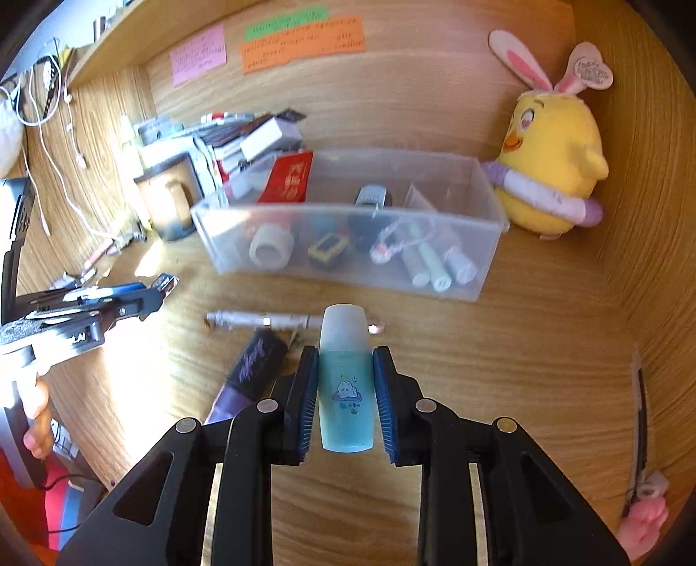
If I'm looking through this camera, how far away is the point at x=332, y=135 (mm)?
I'd say 378 millimeters.
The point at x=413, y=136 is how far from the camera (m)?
The depth is 0.344 meters.
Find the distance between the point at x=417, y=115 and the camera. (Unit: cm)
I'd estimate 32.0 centimeters.
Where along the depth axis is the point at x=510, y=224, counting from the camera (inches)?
The depth is 10.9 inches.
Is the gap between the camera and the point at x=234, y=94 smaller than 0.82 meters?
Yes.
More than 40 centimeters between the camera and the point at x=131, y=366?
No.
